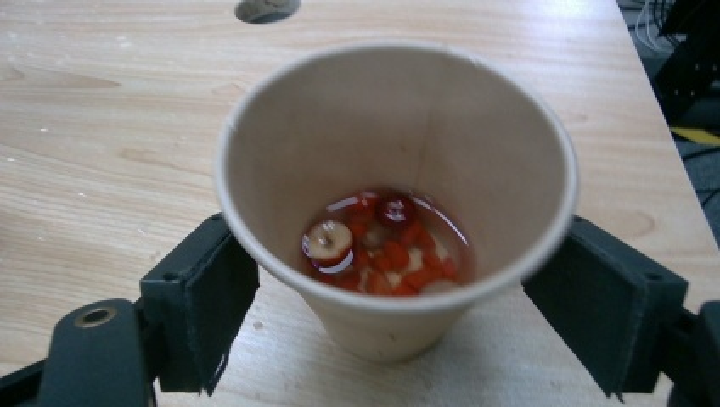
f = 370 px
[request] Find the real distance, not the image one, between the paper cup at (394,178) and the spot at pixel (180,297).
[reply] That's roughly 3.3 inches.
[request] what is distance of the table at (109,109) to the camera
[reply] The table at (109,109) sits about 8.6 inches away.
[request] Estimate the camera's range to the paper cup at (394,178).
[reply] Looks like 5.1 inches.
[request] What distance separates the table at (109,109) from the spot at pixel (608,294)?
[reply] The distance is about 10.1 inches.
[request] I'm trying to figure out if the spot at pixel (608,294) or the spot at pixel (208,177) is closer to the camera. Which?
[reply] The spot at pixel (608,294) sits closer.
